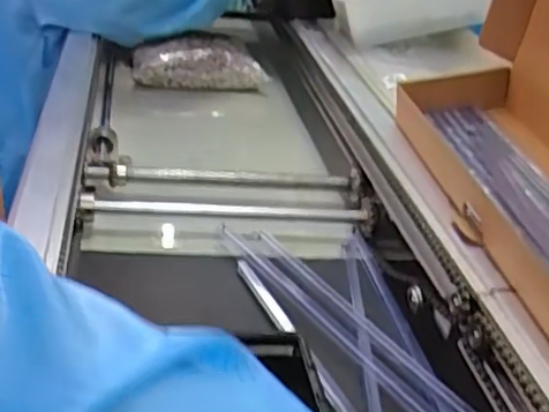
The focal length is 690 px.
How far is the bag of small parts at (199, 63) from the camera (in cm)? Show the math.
Edges: (131, 69), (265, 73)
True size: about 24.4 cm
Size in pixels = sqrt((265 - 131)^2 + (73 - 69)^2) = 134 px
Depth = focal length * true size / size in pixels = 690 * 24.4 / 134 = 125.6 cm
